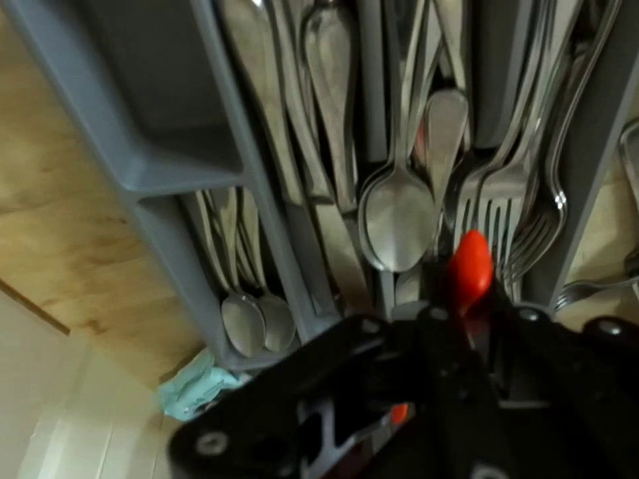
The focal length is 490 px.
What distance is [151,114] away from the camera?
0.871 feet

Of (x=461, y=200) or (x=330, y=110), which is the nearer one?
(x=330, y=110)

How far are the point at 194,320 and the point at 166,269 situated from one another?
5.8 centimetres

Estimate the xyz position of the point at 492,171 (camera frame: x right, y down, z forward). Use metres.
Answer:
(0.099, -0.039, 0.272)

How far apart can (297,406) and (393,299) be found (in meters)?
0.256

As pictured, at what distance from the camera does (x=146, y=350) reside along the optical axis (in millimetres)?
441

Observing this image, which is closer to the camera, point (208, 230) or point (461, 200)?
point (461, 200)

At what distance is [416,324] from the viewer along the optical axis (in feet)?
0.398

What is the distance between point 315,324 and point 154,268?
122mm

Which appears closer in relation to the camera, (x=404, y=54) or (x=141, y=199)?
(x=404, y=54)

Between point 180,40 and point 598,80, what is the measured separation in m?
0.205

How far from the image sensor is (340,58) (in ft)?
0.706

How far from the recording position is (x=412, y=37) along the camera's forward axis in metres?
0.224

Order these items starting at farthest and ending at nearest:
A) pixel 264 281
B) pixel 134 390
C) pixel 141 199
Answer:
1. pixel 134 390
2. pixel 264 281
3. pixel 141 199

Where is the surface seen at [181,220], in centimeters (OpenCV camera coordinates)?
(-8.4, -1.2, 31.0)

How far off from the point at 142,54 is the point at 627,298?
42.1 cm

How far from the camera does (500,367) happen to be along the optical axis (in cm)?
12.9

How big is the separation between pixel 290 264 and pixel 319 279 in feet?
0.111

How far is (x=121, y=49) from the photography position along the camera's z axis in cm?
23.9

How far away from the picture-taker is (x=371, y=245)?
0.295 metres

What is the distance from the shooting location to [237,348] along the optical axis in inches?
14.89

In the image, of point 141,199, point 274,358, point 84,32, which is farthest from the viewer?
point 274,358

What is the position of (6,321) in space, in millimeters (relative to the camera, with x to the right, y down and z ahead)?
(-1071, 283, 1790)
